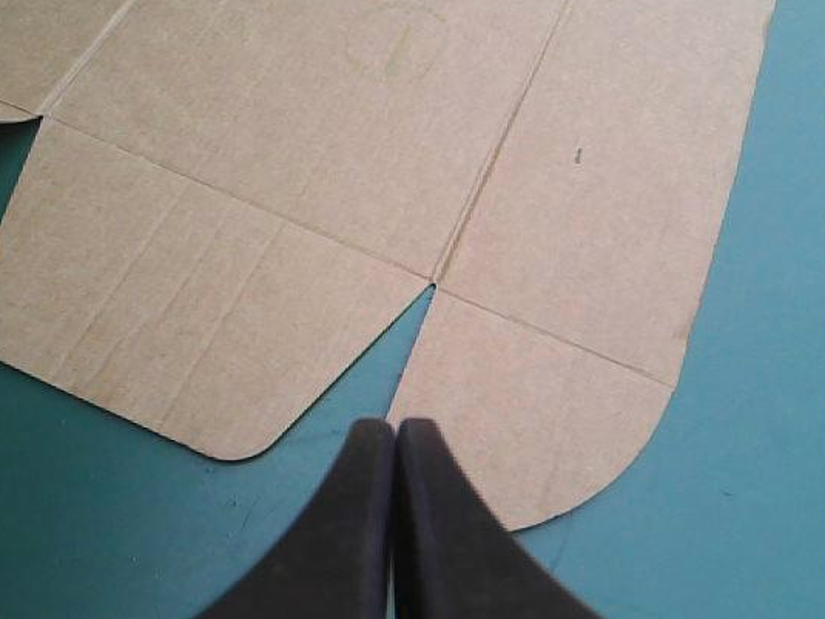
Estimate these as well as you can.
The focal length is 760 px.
Prompt: Give me the in-plane correction for aiming the gripper at the box @ (358, 124). In centimetres, please. Return JSON. Use signs: + is right and up.
Response: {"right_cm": -1.3, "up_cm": 2.1}

Prompt: How far into the scene is the box @ (358, 124), counting from the camera (centimetres)? Return JSON.
Response: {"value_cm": 30.4}

